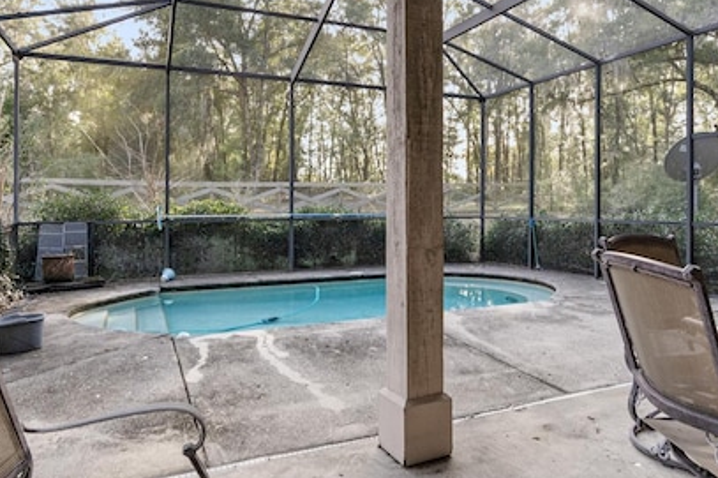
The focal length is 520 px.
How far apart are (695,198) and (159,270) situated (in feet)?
26.8

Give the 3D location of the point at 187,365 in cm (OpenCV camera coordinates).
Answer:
(-125, 94, 385)

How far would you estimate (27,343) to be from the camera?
14.0 ft

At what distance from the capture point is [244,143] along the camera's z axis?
33.2 ft

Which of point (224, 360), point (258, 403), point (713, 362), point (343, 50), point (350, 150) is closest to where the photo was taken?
point (713, 362)

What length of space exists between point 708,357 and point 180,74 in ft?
29.6

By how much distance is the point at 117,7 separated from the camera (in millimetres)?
6916

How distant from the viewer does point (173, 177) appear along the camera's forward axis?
919 cm

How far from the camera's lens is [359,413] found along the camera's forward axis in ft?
9.62

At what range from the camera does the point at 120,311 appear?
23.5ft

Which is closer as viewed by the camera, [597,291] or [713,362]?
[713,362]

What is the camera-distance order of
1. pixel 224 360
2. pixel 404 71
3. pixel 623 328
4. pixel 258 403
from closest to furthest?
pixel 623 328 → pixel 404 71 → pixel 258 403 → pixel 224 360

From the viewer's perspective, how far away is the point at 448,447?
94.4 inches

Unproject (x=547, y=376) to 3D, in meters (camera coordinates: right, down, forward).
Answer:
(1.30, 0.95, 3.49)

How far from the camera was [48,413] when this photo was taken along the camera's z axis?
2968mm

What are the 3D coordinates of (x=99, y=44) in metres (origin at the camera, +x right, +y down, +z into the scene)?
(-4.11, -3.08, 8.44)

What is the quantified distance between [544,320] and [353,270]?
479 cm

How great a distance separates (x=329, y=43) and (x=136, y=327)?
17.4 feet

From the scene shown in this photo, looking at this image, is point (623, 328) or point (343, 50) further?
point (343, 50)

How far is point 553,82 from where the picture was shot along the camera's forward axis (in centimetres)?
908

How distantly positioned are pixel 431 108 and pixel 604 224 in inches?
268

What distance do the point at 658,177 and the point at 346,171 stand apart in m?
5.97

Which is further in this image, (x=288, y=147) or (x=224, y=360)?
(x=288, y=147)
